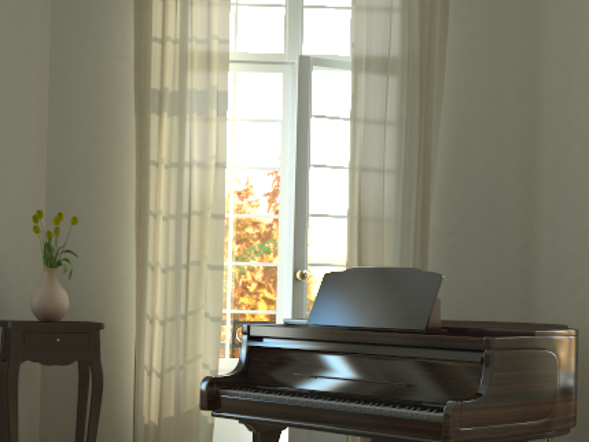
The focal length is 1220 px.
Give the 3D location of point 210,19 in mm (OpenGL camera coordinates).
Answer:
(-472, 1137, -7002)

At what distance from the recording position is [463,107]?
7101mm

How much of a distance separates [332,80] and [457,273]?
4.45 ft

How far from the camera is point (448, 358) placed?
4932 millimetres

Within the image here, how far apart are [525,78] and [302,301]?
6.01ft

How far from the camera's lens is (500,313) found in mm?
7030

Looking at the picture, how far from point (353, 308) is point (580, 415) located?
195 cm

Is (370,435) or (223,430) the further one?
(223,430)

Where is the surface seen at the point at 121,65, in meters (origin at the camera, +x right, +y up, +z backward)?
(-1.00, 0.90, -7.15)

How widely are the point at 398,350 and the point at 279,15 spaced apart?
9.67 ft

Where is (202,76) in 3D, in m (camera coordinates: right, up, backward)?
(-0.52, 0.81, -6.95)

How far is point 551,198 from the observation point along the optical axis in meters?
6.95

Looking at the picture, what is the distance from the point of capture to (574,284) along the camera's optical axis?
6.80m

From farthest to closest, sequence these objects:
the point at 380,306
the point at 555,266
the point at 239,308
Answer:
1. the point at 239,308
2. the point at 555,266
3. the point at 380,306

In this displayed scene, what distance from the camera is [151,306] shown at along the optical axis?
686 cm

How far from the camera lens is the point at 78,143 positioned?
280 inches

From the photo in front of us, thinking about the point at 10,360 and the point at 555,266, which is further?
the point at 555,266

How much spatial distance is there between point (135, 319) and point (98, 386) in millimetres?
549

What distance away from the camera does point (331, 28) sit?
746 centimetres

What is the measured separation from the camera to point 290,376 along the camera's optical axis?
18.4 feet

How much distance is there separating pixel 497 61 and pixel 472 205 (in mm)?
853

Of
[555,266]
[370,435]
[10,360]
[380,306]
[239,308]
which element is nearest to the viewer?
[370,435]

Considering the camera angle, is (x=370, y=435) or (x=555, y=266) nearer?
(x=370, y=435)
